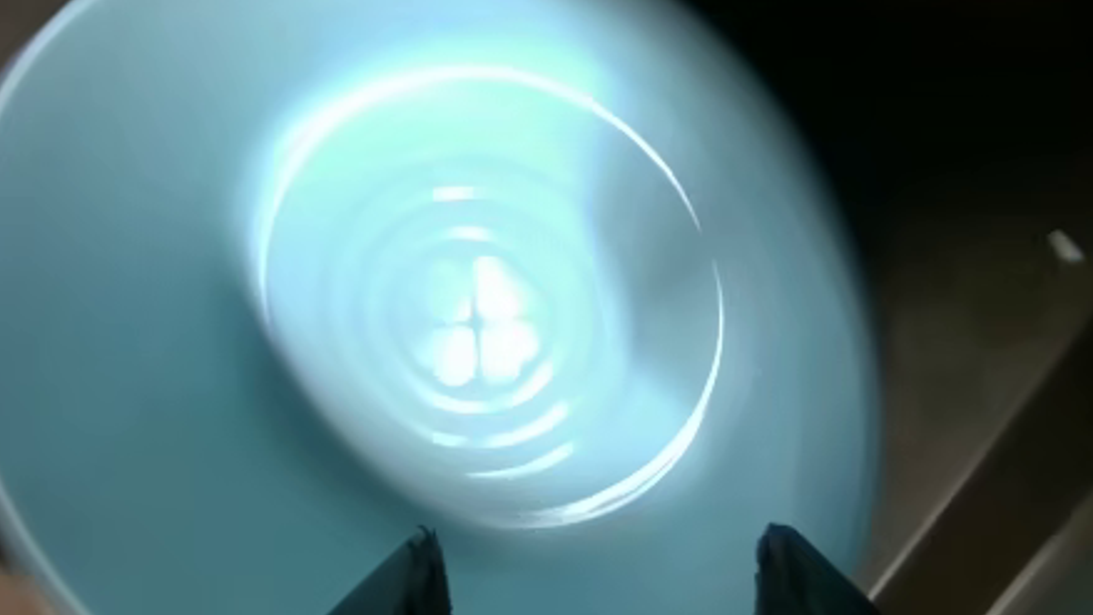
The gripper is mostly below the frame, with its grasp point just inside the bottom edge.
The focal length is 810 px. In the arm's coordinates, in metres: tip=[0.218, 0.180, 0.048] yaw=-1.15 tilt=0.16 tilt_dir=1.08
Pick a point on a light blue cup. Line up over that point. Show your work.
Light blue cup: at (397, 257)
Where the gripper would land: (613, 421)
Error right in the picture: about -0.037 m
Error up in the picture: about 0.028 m
Picture right, in the arm's axes = (cos(yaw), sin(yaw)) = (cos(-1.15), sin(-1.15)) = (0.408, -0.913)
Picture up, in the arm's axes = (-sin(yaw), cos(yaw)) = (0.913, 0.408)
Move = error right * picture right + error up * picture up = -0.037 * (0.408, -0.913) + 0.028 * (0.913, 0.408) = (0.010, 0.045) m
Target = tip + move = (0.218, 0.180) + (0.010, 0.045) = (0.228, 0.225) m
Distance to move = sqrt(0.010^2 + 0.045^2) = 0.046 m
Lined up before moving (within 0.02 m)? 0.046 >= 0.02, so no
